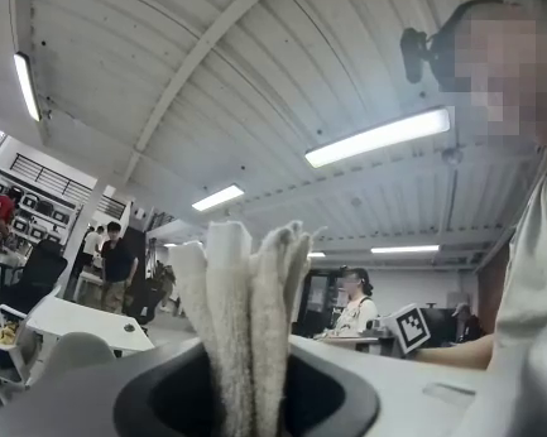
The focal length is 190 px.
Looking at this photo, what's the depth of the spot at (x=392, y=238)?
366.0 centimeters.
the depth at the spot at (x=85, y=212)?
260.1 centimeters.
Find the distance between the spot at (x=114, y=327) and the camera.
82.2 centimeters.
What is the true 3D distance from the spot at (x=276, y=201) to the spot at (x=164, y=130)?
193.2 centimeters.
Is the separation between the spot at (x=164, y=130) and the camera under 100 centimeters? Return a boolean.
False
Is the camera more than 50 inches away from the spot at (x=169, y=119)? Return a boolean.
True
